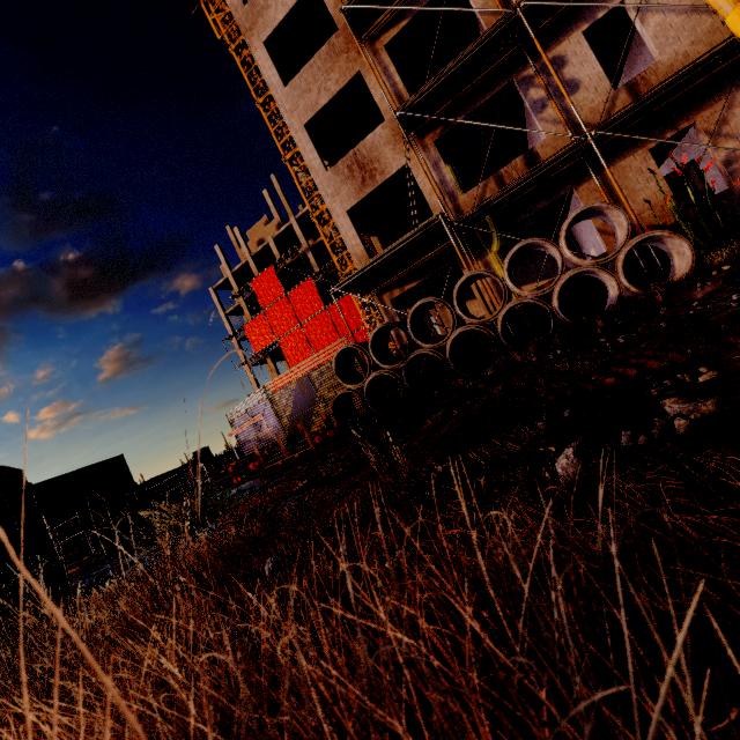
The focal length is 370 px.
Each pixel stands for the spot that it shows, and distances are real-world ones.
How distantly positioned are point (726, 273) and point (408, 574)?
24.0ft

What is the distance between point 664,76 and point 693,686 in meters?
15.0

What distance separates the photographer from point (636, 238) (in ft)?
23.5

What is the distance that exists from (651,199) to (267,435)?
14.7m

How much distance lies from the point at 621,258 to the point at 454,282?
42.1ft

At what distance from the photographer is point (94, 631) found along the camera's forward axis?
175 centimetres

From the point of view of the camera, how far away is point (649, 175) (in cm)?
1059

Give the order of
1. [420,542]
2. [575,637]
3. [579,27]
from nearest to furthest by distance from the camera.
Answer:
[575,637]
[420,542]
[579,27]

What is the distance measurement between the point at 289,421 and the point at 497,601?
43.1 ft

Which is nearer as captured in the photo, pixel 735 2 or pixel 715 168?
pixel 735 2

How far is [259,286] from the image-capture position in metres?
44.7

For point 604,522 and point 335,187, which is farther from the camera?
point 335,187

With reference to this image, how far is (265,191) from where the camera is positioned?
49.5 meters

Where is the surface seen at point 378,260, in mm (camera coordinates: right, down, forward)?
(258, -3248, 11000)

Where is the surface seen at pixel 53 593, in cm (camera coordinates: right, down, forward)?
(-346, 245, 405)

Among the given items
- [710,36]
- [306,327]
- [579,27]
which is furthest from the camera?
[306,327]

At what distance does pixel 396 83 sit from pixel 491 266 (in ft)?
24.4

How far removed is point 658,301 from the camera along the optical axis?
6.30 m

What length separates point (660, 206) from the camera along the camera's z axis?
1058 centimetres

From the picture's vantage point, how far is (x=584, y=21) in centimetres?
1073

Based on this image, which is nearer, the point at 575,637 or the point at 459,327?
the point at 575,637

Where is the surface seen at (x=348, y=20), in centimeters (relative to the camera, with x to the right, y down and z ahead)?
(-71, -1169, 1237)

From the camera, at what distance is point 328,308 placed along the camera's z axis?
41.0 m
